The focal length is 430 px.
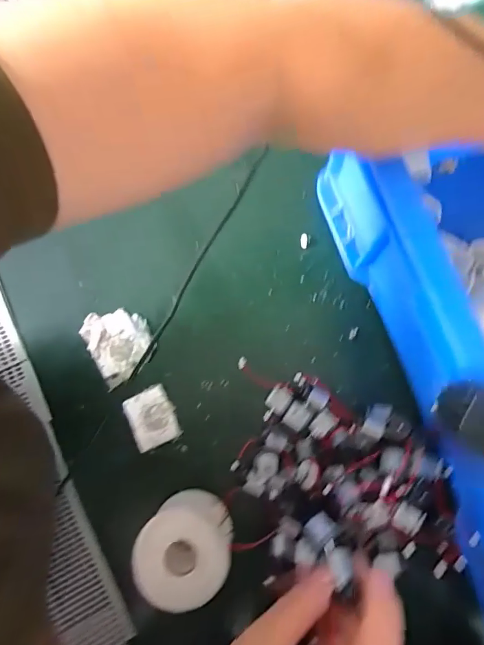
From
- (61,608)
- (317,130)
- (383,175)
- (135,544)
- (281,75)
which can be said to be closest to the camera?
(281,75)

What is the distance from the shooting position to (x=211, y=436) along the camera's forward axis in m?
0.367

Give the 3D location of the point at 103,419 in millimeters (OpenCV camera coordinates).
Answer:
(-119, 83, 373)

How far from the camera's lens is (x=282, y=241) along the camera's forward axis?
1.279 ft

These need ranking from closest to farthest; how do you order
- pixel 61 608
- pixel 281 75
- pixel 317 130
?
pixel 281 75 < pixel 317 130 < pixel 61 608

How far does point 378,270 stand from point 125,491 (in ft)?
0.921

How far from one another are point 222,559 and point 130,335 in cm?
19.4

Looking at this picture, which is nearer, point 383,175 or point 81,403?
point 383,175

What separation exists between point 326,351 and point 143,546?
8.24 inches

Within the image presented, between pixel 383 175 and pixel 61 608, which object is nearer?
pixel 383 175

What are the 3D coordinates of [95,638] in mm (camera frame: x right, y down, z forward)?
(-113, 243, 333)

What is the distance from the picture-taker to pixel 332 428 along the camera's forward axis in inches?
13.90

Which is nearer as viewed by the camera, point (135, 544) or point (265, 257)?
point (135, 544)

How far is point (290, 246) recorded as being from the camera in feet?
1.290

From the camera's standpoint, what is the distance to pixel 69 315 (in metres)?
0.391

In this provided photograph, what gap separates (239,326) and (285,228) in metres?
0.097

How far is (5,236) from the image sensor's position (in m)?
0.200

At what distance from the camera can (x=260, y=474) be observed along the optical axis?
34.3cm

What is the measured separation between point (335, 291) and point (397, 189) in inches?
5.55

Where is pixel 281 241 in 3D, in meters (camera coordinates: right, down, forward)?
(0.035, -0.072, 0.390)

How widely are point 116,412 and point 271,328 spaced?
6.02 inches

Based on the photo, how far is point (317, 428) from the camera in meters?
0.354

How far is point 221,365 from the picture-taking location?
0.383m
